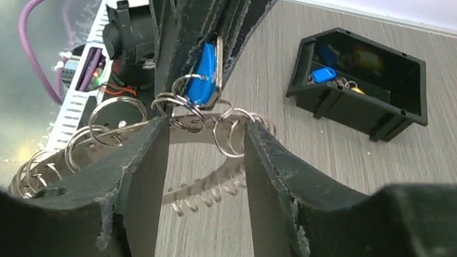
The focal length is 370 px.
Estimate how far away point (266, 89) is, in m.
0.550
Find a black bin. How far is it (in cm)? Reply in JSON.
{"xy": [347, 52], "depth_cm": 56.5}
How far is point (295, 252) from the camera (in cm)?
6.0
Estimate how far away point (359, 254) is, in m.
0.043
